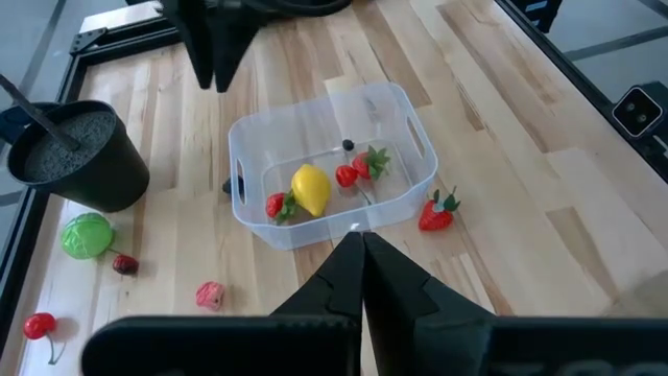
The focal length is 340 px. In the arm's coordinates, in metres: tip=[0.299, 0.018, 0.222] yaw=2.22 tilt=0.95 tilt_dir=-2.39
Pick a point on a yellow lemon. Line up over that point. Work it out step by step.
Yellow lemon: pixel (311, 187)
Going straight down, the gripper lands at: (387, 356)
Error right in the image ≈ -0.065 m
Error up in the image ≈ 0.160 m
Image right, in the arm's axes = (cos(yaw), sin(yaw)) = (cos(2.22), sin(2.22)) = (-0.605, 0.797)
Image up, in the arm's axes = (-sin(yaw), cos(yaw)) = (-0.797, -0.605)
Move = error right × image right + error up × image up = -0.065 × (-0.605, 0.797) + 0.160 × (-0.797, -0.605) = (-0.088, -0.149) m
New position = tip + move = (0.299, 0.018) + (-0.088, -0.149) = (0.211, -0.131) m
Length of the move = √((-0.088)² + (-0.149)²) = 0.173 m
Lined up to begin with (within 0.02 m)? 0.173 ≥ 0.02, so no
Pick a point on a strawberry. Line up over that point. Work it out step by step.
Strawberry: pixel (436, 218)
Going straight down, the gripper lands at: (387, 356)
Error right in the image ≈ 0.061 m
Error up in the image ≈ 0.125 m
Image right, in the arm's axes = (cos(yaw), sin(yaw)) = (cos(2.22), sin(2.22)) = (-0.605, 0.797)
Image up, in the arm's axes = (-sin(yaw), cos(yaw)) = (-0.797, -0.605)
Move = error right × image right + error up × image up = 0.061 × (-0.605, 0.797) + 0.125 × (-0.797, -0.605) = (-0.137, -0.027) m
New position = tip + move = (0.299, 0.018) + (-0.137, -0.027) = (0.162, -0.009) m
Length of the move = √((-0.137)² + (-0.027)²) = 0.140 m
Lined up to begin with (within 0.02 m)? 0.140 ≥ 0.02, so no
